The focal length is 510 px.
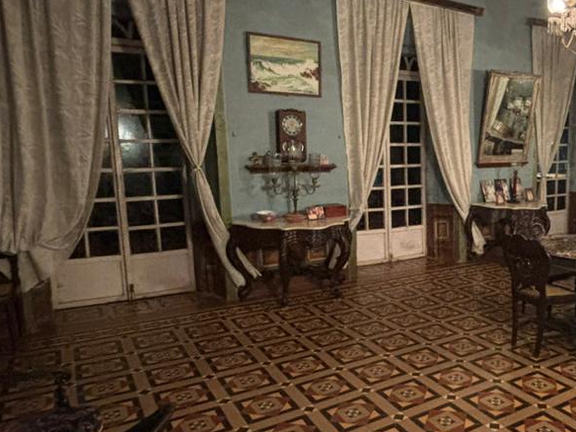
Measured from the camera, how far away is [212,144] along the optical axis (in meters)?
5.13

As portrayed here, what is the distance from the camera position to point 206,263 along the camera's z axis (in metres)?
5.30

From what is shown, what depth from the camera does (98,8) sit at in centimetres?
464

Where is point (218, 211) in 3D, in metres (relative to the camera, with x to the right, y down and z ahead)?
(-0.56, -0.04, 5.12)

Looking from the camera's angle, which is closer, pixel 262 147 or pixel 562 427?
pixel 562 427

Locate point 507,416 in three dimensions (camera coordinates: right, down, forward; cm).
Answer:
(122, 112, 257)

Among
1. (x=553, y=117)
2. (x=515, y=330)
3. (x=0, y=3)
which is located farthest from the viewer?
(x=553, y=117)

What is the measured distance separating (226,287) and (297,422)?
2.43m

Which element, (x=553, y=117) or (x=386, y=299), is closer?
(x=386, y=299)

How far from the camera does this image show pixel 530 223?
13.1 ft

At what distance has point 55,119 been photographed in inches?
184

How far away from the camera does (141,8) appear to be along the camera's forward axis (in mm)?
4733

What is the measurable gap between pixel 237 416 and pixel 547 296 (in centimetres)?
216

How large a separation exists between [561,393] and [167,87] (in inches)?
157

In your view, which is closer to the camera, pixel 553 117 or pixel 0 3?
pixel 0 3

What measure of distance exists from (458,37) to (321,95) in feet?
6.29

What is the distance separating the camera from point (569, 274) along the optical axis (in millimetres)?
3355

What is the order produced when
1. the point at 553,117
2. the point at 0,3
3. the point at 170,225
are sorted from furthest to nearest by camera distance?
the point at 553,117
the point at 170,225
the point at 0,3

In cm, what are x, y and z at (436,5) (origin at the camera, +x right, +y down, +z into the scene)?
(172, -241, 563)

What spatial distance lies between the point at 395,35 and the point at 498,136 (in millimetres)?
1934

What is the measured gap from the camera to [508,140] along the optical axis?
20.4ft

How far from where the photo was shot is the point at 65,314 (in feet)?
16.6

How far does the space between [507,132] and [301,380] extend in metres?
4.55
